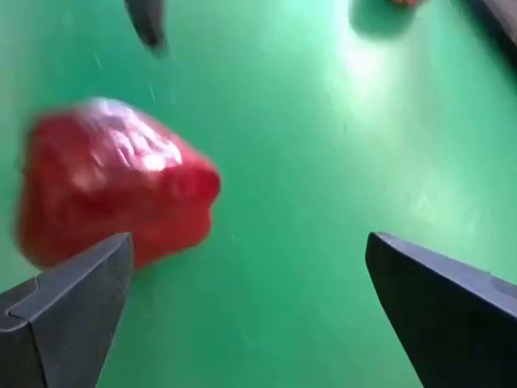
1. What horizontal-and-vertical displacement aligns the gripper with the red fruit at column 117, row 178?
I'd say 5 cm left and 2 cm up.
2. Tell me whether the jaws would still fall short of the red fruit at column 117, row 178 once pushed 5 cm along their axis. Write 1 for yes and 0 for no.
0
